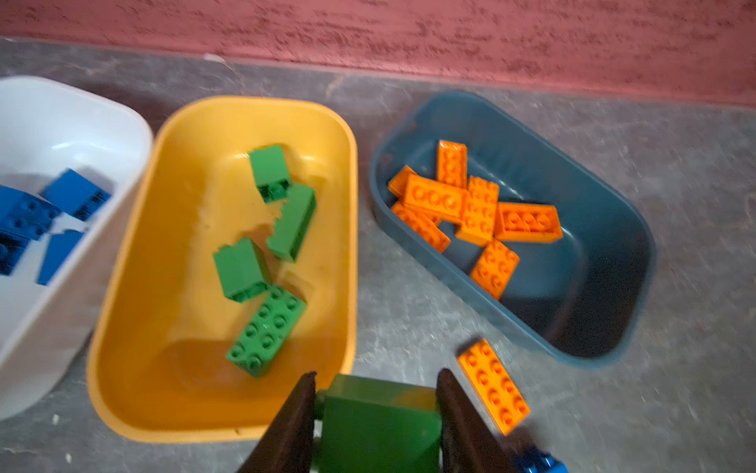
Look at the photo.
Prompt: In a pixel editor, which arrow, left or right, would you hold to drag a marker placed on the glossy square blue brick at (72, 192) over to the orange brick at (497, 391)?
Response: right

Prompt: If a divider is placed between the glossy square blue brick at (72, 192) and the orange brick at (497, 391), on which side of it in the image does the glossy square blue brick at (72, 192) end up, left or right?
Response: left

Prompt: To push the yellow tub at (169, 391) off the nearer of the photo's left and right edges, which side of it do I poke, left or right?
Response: right

